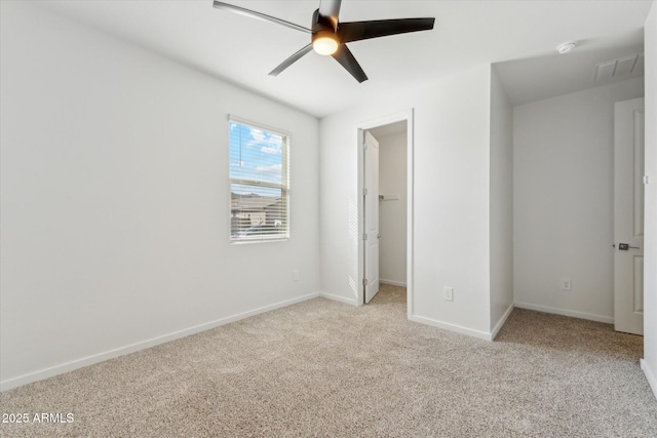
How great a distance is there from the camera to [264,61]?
2701 mm

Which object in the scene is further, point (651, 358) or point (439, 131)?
point (439, 131)

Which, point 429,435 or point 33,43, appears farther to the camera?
point 33,43

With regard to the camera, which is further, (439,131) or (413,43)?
(439,131)

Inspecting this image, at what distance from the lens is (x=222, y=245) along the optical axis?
314 centimetres

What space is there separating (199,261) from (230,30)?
2071 mm

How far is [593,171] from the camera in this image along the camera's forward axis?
3.24 meters

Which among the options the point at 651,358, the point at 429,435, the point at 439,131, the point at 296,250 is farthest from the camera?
the point at 296,250

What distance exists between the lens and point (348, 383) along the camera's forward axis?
2.01m

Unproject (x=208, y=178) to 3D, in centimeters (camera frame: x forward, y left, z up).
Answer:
(303, 123, 41)

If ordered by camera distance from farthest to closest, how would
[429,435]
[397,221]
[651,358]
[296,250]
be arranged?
[397,221] → [296,250] → [651,358] → [429,435]

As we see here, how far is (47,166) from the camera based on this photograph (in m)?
2.09

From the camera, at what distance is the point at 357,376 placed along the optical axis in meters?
2.09

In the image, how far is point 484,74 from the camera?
108 inches

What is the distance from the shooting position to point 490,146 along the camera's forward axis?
2.74m

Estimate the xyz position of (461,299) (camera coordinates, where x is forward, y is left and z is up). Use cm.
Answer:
(291, -132, -79)

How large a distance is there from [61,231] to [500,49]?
376cm

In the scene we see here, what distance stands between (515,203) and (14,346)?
16.2ft

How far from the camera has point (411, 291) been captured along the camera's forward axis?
10.6 ft

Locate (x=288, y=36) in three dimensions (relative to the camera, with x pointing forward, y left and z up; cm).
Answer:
(233, 31, 145)

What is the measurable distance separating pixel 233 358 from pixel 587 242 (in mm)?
3891

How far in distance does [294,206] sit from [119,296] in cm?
210

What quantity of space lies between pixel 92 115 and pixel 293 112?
2.19 meters
